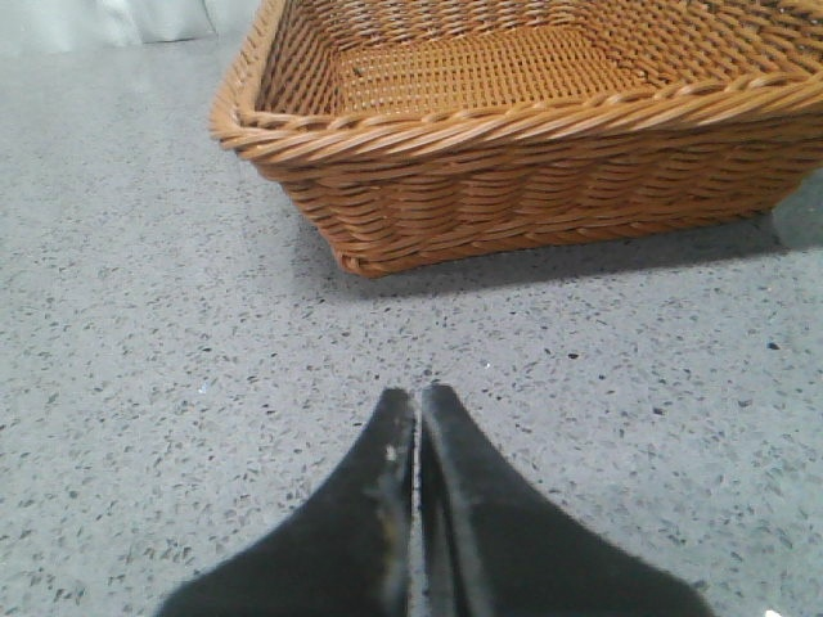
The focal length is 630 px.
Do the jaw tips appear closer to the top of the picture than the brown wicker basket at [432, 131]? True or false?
False.
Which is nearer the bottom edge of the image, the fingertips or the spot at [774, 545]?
The spot at [774, 545].
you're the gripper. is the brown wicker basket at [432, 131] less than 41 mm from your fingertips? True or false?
False.
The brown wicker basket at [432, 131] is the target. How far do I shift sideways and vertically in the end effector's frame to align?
Right 7 mm, up 49 mm.
